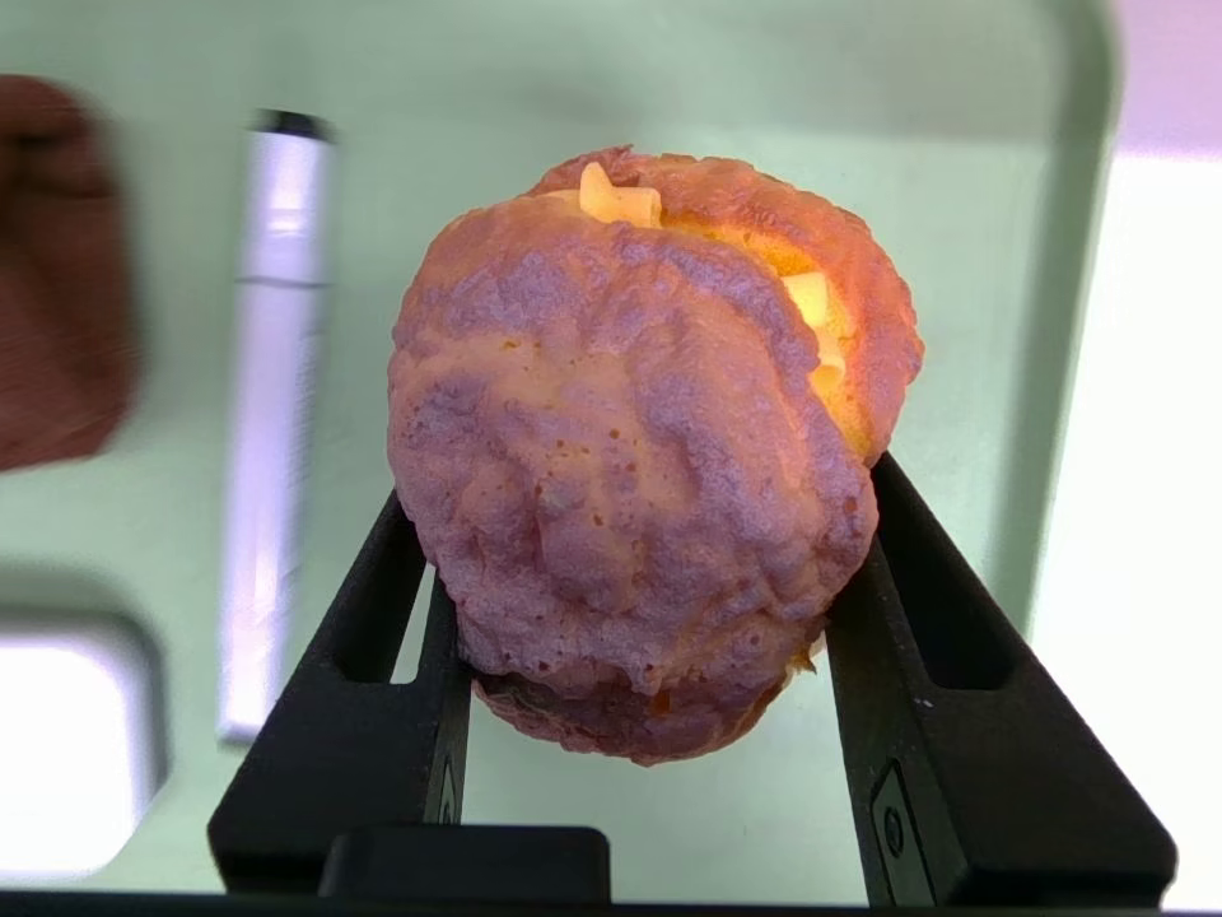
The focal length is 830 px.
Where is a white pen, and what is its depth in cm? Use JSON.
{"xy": [290, 150], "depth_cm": 17.9}
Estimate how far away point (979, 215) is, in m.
0.186
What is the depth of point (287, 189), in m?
0.181
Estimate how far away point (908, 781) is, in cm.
8.2
